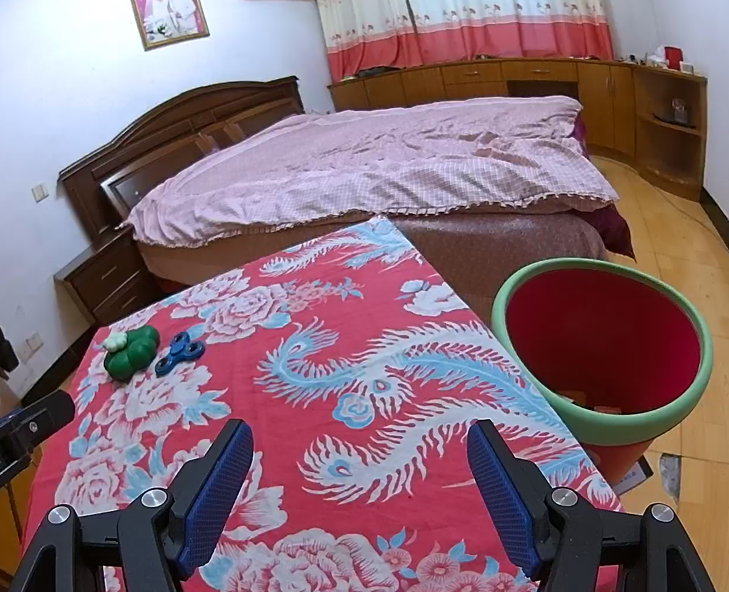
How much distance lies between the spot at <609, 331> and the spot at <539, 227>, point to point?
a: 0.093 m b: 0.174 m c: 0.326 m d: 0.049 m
c: 0.326 m
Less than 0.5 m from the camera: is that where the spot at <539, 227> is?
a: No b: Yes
a: No
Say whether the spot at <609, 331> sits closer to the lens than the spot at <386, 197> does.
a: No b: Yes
b: Yes
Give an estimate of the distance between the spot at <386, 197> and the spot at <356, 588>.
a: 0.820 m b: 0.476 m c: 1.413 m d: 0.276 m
a: 0.820 m
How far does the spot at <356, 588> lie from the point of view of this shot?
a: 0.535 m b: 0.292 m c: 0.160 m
c: 0.160 m
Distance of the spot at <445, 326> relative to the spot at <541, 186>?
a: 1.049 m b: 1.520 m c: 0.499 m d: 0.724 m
c: 0.499 m
